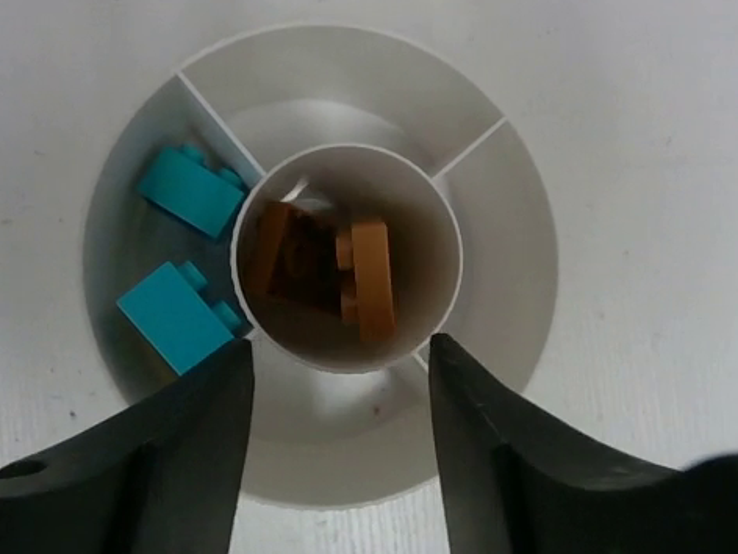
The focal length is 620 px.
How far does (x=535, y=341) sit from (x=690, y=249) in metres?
0.17

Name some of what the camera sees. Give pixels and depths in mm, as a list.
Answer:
- white dish (346,79): 230 mm

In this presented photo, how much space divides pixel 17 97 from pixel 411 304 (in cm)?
19.2

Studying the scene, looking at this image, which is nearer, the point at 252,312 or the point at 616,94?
the point at 252,312

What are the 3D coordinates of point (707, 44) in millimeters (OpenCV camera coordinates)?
(179, -123, 324)

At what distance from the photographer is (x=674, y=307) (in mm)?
317

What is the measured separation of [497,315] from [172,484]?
0.15 metres

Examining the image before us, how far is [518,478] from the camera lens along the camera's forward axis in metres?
0.07

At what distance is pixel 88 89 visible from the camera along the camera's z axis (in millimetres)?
260

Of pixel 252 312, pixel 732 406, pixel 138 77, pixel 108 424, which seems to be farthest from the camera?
pixel 732 406

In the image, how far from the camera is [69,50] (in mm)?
259

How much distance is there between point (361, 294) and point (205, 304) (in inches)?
1.84

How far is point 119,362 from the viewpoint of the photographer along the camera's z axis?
7.02 inches

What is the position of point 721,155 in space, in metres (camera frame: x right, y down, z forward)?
(0.186, -0.064, 0.325)

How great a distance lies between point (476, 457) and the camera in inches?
3.43

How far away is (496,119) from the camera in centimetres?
20.0

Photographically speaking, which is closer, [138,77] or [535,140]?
[138,77]

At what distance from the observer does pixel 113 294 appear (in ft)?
0.62
